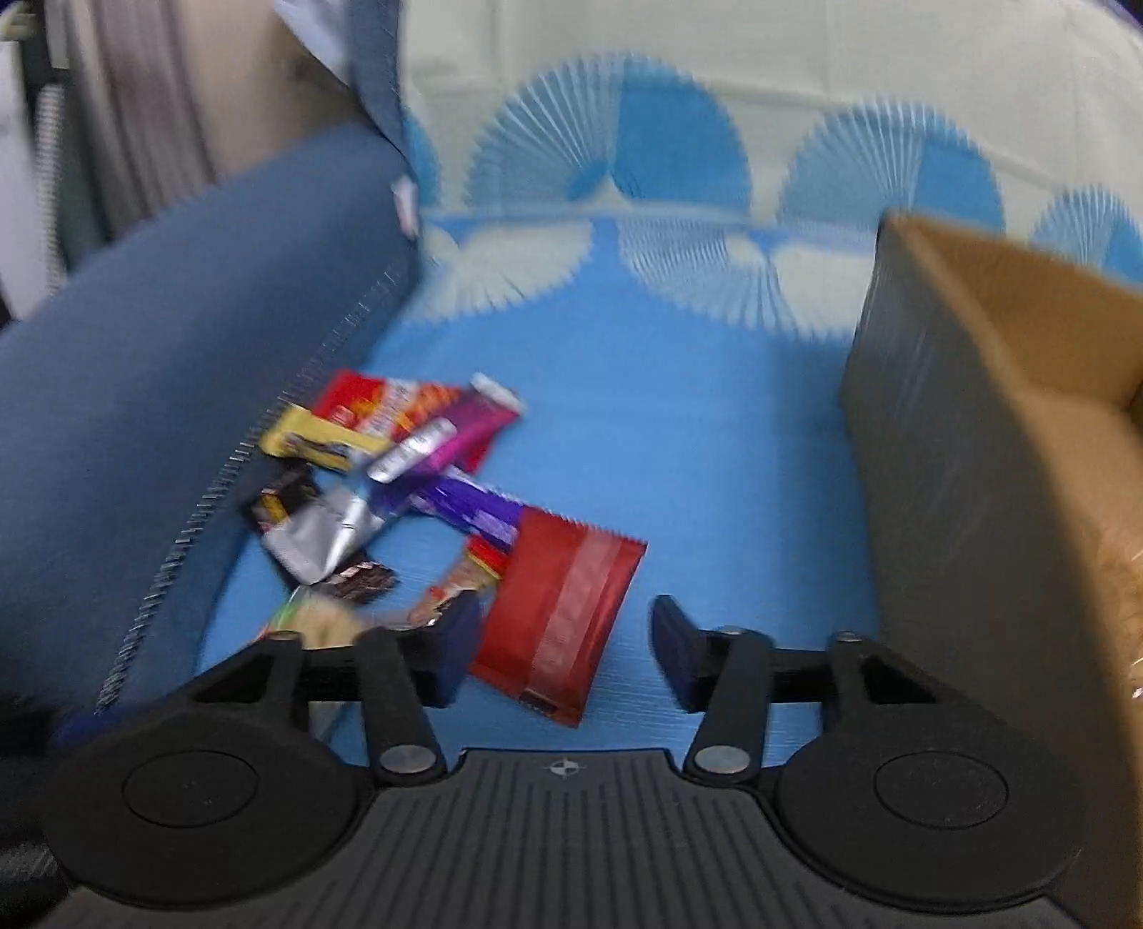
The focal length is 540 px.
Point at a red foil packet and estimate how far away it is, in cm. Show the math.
Location: (569, 575)
Endpoints: (497, 592), (609, 635)
Span in pixels = √((609 − 497)² + (635 − 592)²) = 120 px
True span ≈ 3.5 cm
Distance from the camera = focal length × true span / span in pixels = 540 × 3.5 / 120 = 15.8 cm
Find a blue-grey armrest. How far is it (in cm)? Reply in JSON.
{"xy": [141, 385], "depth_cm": 19.2}
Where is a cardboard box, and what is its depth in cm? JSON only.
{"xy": [994, 398], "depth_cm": 13.7}
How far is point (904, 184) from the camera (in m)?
0.39
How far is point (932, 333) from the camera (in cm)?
18.8
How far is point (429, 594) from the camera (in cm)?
22.8
